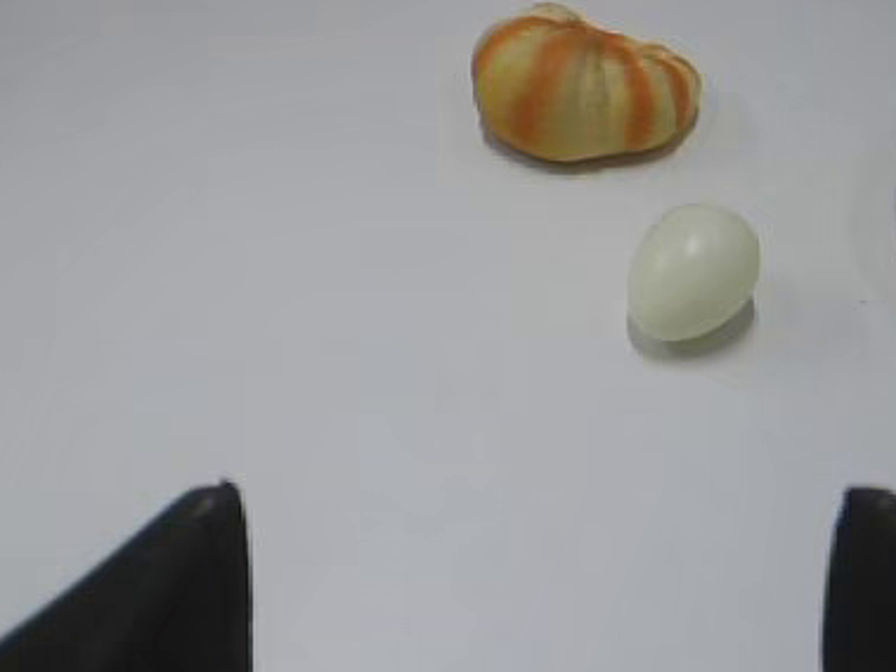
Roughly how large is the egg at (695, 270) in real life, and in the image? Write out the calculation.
Actual size ≈ 5.2 cm
Opposite edges: (695, 204), (695, 337)
Size in pixels = 337 - 204 = 133 px
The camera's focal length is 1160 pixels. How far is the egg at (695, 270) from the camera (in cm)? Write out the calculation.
Depth = focal length × actual size / size in pixels = 1160 × 5.2 / 133 = 45.4 cm
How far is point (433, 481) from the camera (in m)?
0.409
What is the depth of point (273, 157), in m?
0.529
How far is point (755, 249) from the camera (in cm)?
44.5
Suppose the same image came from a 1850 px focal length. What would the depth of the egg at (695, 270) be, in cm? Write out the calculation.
Depth = focal length × actual size / size in pixels = 1850 × 5.2 / 133 = 72.3 cm
